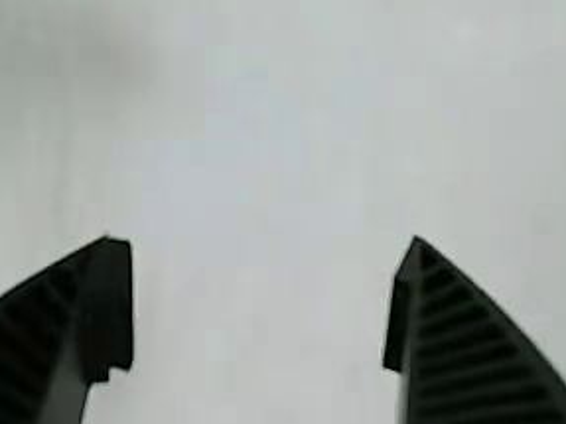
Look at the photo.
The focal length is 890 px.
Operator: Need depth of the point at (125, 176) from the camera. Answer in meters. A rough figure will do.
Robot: About 0.18 meters
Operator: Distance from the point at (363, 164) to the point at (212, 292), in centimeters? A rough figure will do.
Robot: About 4 centimeters
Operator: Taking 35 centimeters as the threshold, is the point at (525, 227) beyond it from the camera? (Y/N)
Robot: N
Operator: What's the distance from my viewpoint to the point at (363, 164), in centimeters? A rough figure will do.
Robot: About 19 centimeters
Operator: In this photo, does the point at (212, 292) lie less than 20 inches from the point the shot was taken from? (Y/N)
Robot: Y
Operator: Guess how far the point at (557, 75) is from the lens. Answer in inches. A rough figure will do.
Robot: About 7 inches
